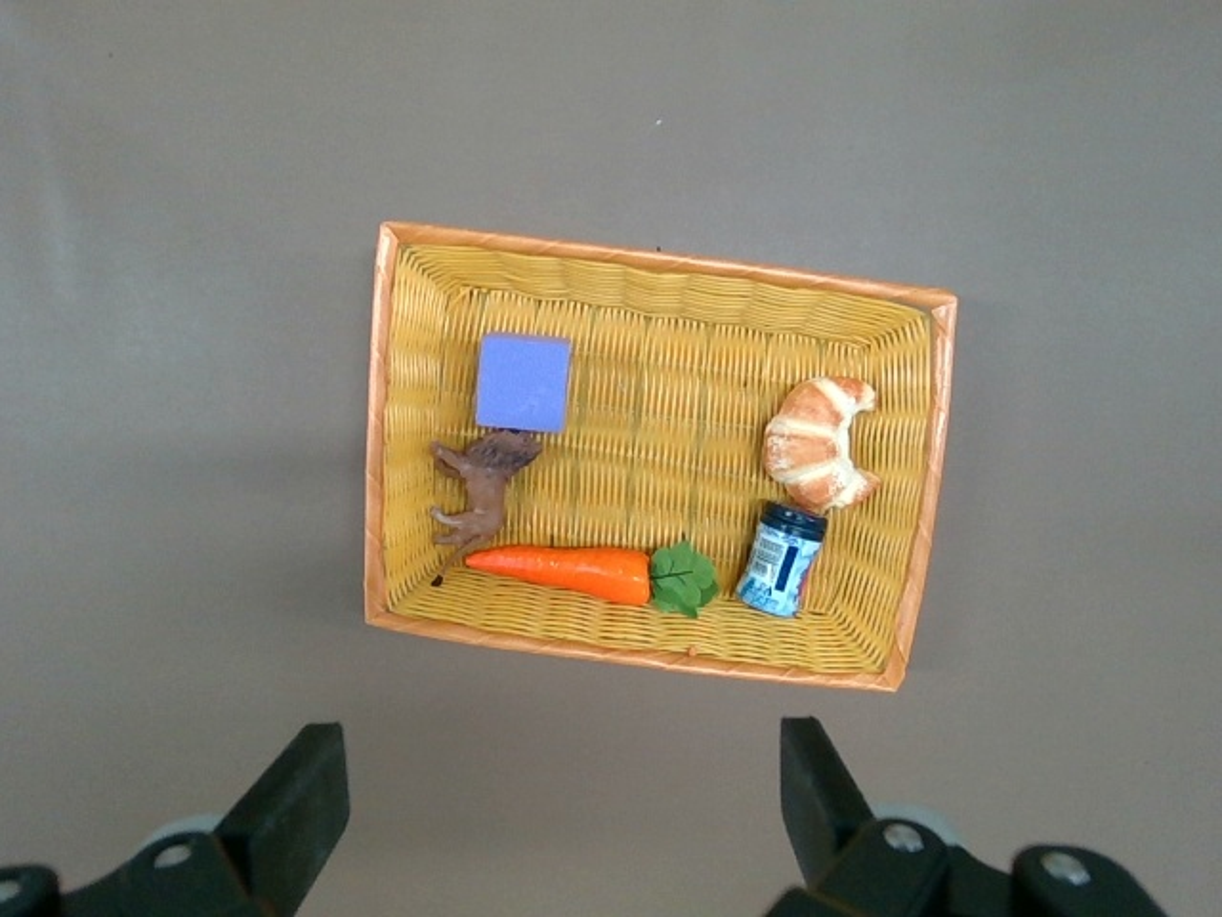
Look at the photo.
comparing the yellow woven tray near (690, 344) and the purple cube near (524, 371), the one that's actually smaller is the purple cube.
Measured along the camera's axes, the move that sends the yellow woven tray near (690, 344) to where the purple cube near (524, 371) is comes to 11.7 centimeters left, 2.7 centimeters down and 5.6 centimeters back.
